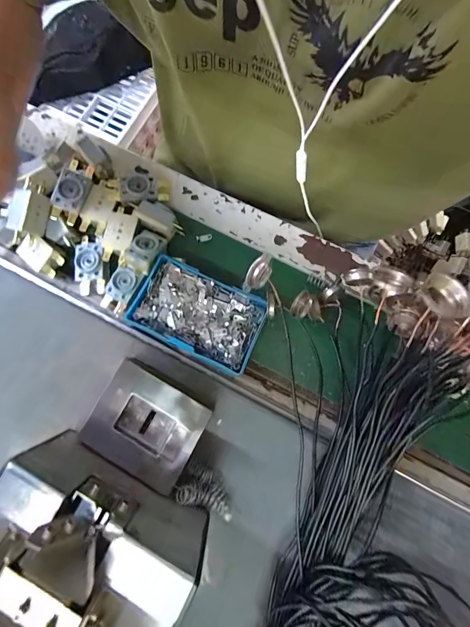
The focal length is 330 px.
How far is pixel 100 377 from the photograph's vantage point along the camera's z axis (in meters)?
0.28

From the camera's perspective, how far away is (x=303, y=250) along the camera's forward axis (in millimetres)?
328

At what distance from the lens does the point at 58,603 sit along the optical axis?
0.17 meters

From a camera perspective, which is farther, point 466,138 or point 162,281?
point 162,281

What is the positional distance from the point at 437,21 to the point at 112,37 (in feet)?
1.88

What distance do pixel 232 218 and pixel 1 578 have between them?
0.29m

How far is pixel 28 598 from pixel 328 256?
0.31 meters

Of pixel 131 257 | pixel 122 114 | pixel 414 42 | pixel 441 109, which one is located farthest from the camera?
pixel 122 114

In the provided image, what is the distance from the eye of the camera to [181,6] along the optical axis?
0.19 meters

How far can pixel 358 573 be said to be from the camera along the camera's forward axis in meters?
0.24

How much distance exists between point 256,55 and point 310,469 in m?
0.31

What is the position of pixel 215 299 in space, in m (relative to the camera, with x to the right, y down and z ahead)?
(-0.019, -0.016, 0.313)

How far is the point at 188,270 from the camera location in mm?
308

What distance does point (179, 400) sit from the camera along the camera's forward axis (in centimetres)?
26.2

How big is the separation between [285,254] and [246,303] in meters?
0.07

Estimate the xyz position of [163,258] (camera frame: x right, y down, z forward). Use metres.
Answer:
(-0.068, -0.055, 0.306)

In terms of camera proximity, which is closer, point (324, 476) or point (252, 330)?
point (324, 476)

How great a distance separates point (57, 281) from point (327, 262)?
268 millimetres

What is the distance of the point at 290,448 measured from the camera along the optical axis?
275mm

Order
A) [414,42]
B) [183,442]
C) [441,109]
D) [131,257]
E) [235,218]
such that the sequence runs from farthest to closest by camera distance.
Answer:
[235,218] > [131,257] > [183,442] > [441,109] > [414,42]

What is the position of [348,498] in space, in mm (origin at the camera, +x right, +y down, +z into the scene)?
(81, 129, 257)

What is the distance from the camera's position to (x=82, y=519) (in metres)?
0.21
